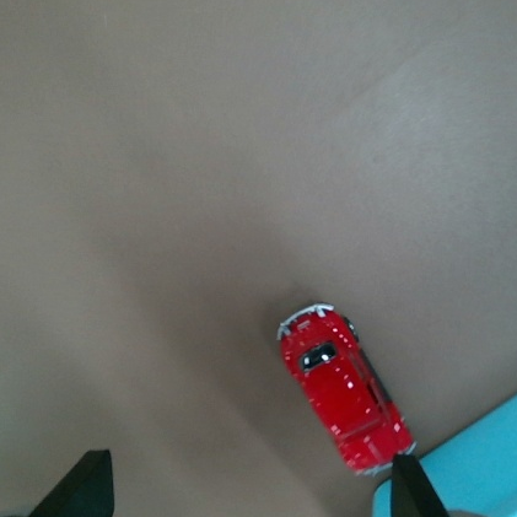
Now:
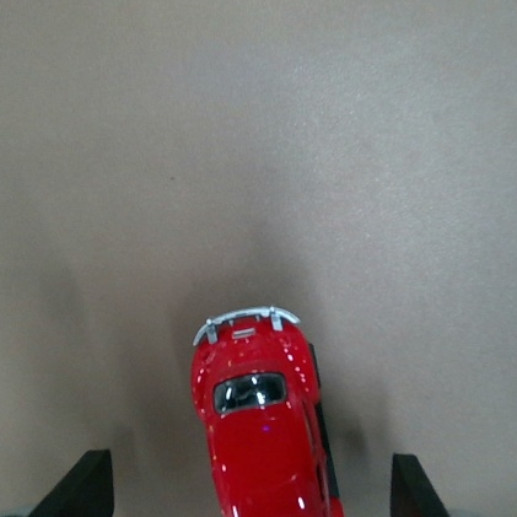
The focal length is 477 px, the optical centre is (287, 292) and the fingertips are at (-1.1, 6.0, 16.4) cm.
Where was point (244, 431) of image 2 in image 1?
[322, 379]
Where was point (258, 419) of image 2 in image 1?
[327, 370]
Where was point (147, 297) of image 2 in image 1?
[243, 321]
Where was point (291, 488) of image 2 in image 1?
[359, 404]
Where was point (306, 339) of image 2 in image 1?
[341, 316]
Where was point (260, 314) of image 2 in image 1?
[310, 311]
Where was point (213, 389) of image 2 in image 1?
[297, 361]
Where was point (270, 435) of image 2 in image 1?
[337, 377]
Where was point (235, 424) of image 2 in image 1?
[315, 376]
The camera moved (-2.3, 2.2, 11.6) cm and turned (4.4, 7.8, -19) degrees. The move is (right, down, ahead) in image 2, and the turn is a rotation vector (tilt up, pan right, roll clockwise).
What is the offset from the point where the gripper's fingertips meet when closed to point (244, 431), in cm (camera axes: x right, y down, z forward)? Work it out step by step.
Same point in image 1: (322, 379)
Lens distortion: small
Corrected for the turn = (322, 379) rotated by (-4.4, -7.8, 19) degrees = (221, 413)
Shift in x = 221 - 244 = -23 px
Pixels from centre = 221 - 287 = -66 px
Depth = (focal length * move right - pixels from centre * move ahead) / shift = (477 * (-2.3) - (-66) * 11.6) / (-23) = (-1097.1 - (-765.6)) / (-23) = -331.5 / (-23) = 14.4 cm
Right of the camera = (x - centre x) * depth / focal length = (244 - 287) * 14.4 / 477 = -1.3 cm
Down from the camera = (y - centre y) * depth / focal length = (431 - 292) * 14.4 / 477 = 4.2 cm
From the fingertips = (right, down, depth) - fingertips = (-1.3, 4.2, 14.4) - (-1.1, 6.0, 16.4) = (-0.2, -1.8, -2.0) cm
Between the fingers? no
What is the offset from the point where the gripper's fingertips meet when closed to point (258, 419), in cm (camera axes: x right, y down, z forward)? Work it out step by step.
Same point in image 1: (327, 370)
Lens distortion: small
Corrected for the turn = (327, 370) rotated by (-4.4, -7.8, 19) degrees = (229, 406)
Shift in x = 229 - 258 = -29 px
Pixels from centre = 229 - 287 = -58 px
Depth = (focal length * move right - pixels from centre * move ahead) / shift = (477 * (-2.3) - (-58) * 11.6) / (-29) = (-1097.1 - (-672.8)) / (-29) = -424.3 / (-29) = 14.6 cm
Right of the camera = (x - centre x) * depth / focal length = (258 - 287) * 14.6 / 477 = -0.9 cm
Down from the camera = (y - centre y) * depth / focal length = (419 - 292) * 14.6 / 477 = 3.9 cm
From the fingertips = (right, down, depth) - fingertips = (-0.9, 3.9, 14.6) - (-1.1, 6.0, 16.4) = (0.2, -2.1, -1.8) cm
Between the fingers? no
